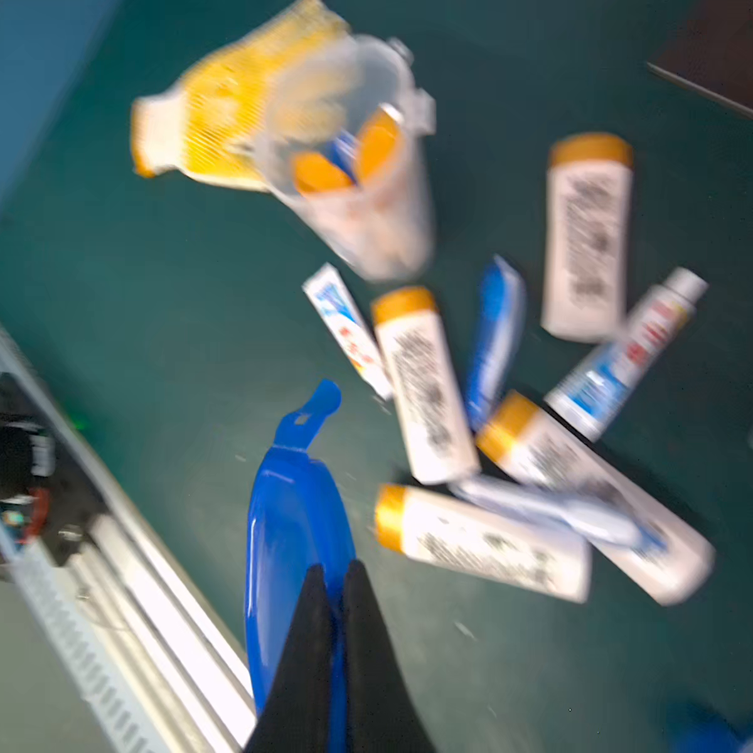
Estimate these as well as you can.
- estimated width of the white bottle @ x=411, y=338: 41 mm
- Distance (the toothpaste tube @ x=327, y=293, the white bottle @ x=411, y=338): 80 mm
- proximity winner the white bottle @ x=411, y=338 vs the toothpaste tube @ x=327, y=293: the white bottle
